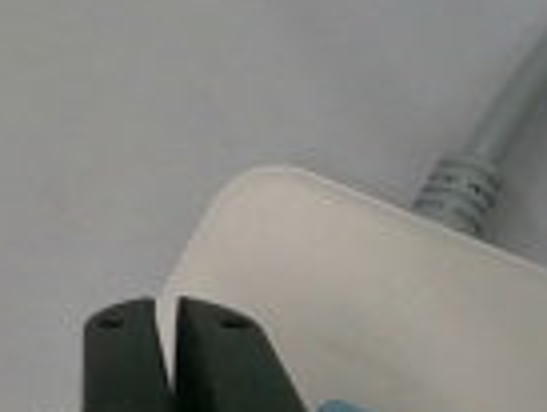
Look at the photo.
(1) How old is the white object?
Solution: The photo doesn't show how old the white object is, so I can't tell.
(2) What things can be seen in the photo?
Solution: A white plastic object with rounded corners, a grey cable, a small bit of something blue, dark gripper fingers and a pale grey surface.
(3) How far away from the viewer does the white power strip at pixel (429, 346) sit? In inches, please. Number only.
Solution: 5.5
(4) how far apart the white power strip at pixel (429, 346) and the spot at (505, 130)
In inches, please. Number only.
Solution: 2.2
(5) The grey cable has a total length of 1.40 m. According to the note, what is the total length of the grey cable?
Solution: 1.40 m
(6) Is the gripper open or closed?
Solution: The gripper looks nearly closed, with only a narrow gap between its two fingers.
